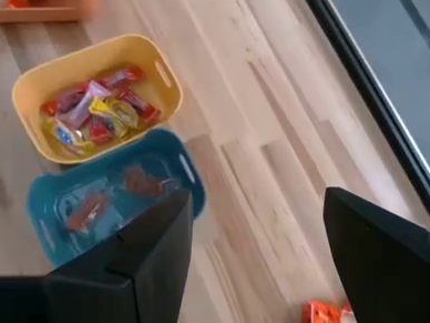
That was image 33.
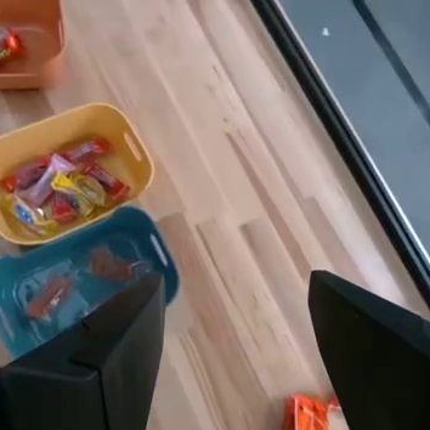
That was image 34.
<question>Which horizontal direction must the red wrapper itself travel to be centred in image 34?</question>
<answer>right</answer>
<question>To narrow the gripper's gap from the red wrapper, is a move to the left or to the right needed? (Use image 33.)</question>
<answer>left</answer>
